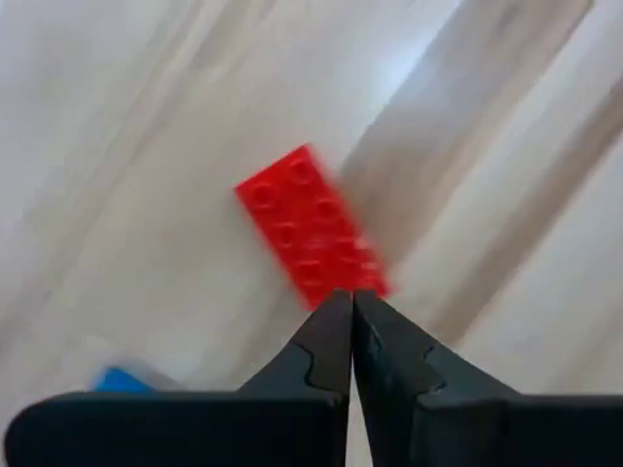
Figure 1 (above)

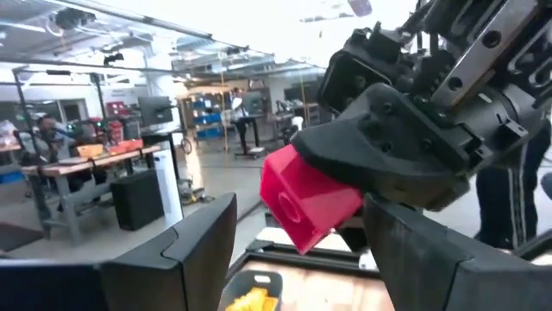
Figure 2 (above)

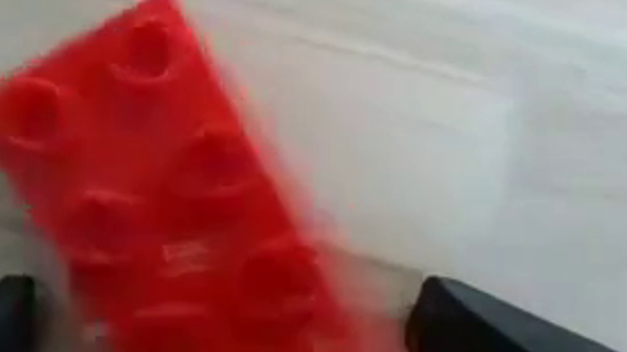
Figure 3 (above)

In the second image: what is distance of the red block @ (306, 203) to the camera 108 mm
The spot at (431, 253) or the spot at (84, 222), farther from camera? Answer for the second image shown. the spot at (84, 222)
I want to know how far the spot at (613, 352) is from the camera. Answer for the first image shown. 192 mm
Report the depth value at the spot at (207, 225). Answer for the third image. 92 mm
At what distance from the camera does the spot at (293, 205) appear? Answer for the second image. 111 mm
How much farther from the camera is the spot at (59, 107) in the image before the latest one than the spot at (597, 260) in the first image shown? 3468 mm
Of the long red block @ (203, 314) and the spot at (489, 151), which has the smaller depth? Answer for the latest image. the long red block @ (203, 314)
